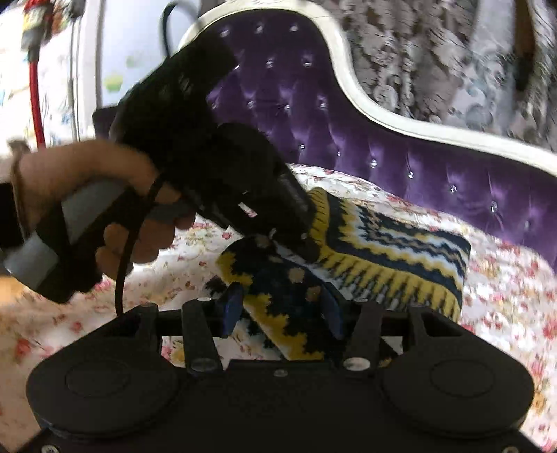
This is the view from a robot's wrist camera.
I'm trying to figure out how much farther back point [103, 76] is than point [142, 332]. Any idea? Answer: Around 47.4 centimeters, I think.
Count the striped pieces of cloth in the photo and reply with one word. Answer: One
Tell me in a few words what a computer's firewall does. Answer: Blocks unwanted network traffic
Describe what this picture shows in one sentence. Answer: A hand holds a black gripper device against a crumpled dark and yellow striped cloth lying on a floral-patterned surface, with a purple tufted backrest trimmed in white behind it.
